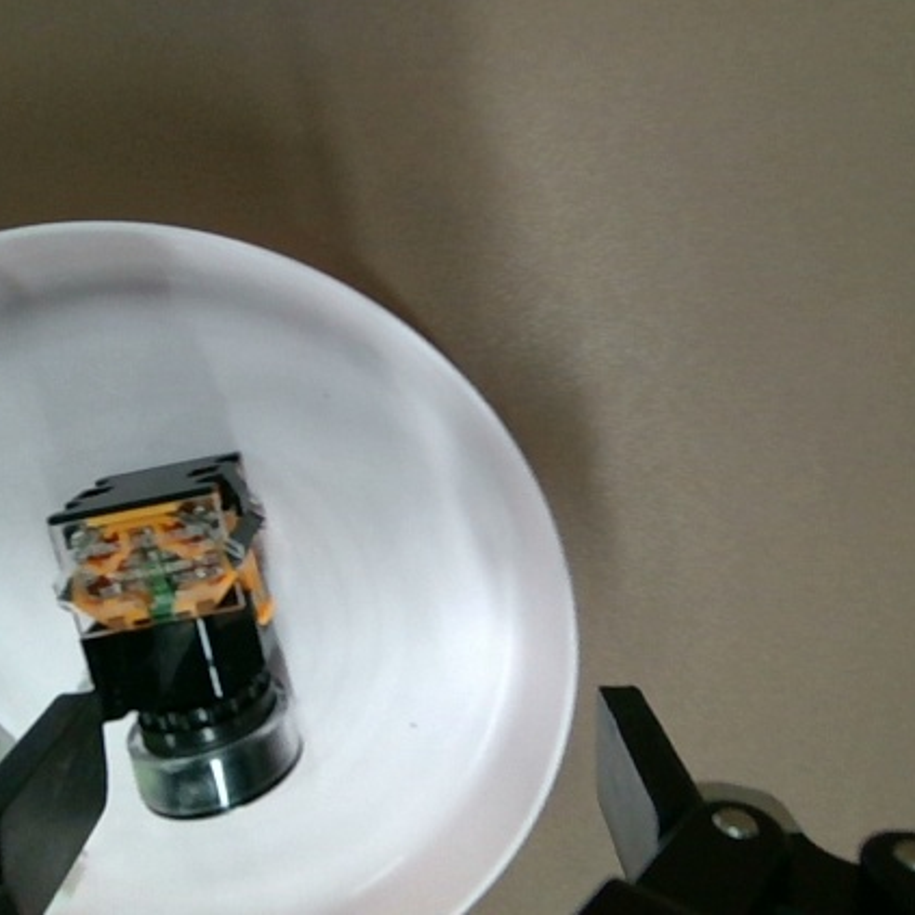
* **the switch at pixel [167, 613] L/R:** left
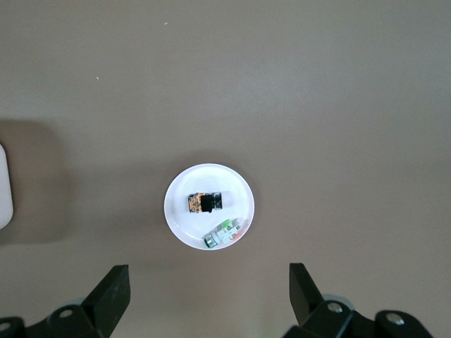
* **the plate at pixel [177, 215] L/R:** left
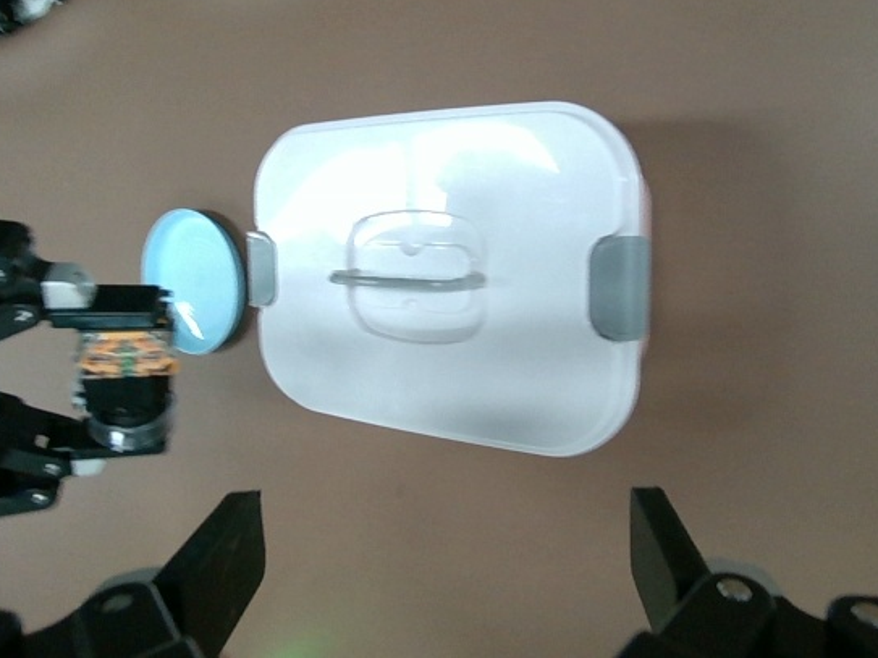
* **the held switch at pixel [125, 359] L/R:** left
